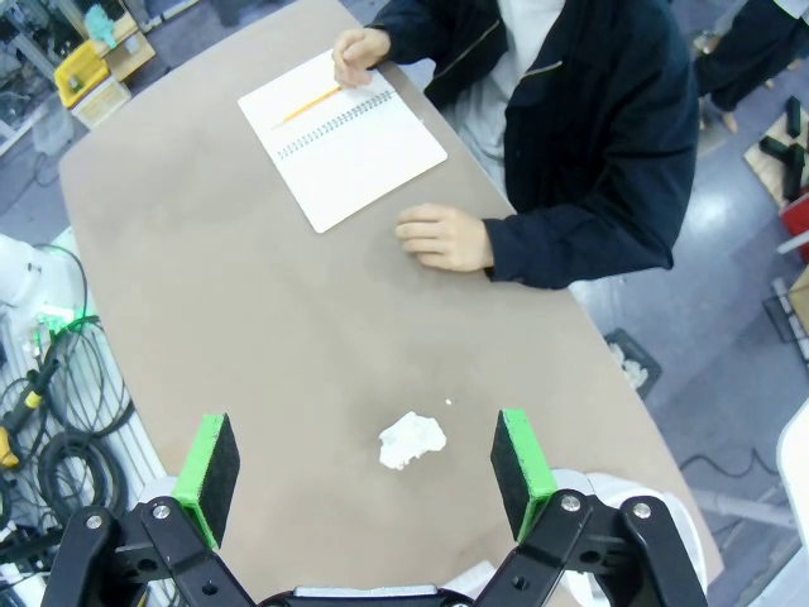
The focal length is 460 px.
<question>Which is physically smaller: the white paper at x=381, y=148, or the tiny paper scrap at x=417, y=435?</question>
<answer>The tiny paper scrap</answer>
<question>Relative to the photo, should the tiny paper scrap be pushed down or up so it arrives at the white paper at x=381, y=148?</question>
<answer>Up</answer>
